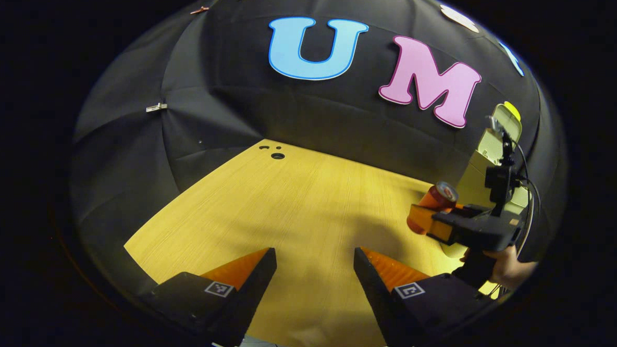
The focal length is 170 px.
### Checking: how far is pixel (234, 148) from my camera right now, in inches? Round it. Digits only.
29

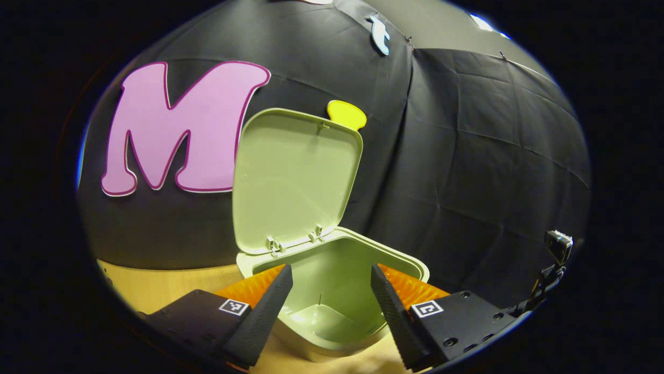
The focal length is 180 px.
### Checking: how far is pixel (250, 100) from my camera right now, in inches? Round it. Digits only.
11

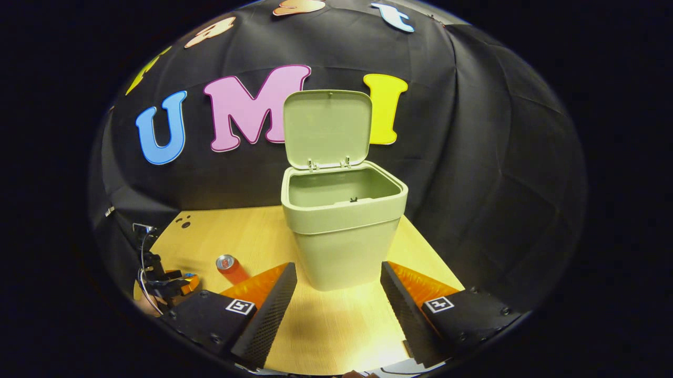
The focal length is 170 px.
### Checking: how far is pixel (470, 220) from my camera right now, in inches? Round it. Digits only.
21

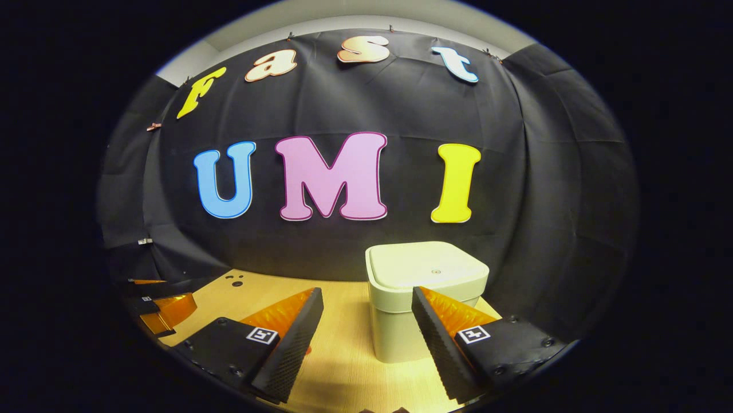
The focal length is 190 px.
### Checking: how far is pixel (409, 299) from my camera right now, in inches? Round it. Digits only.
8

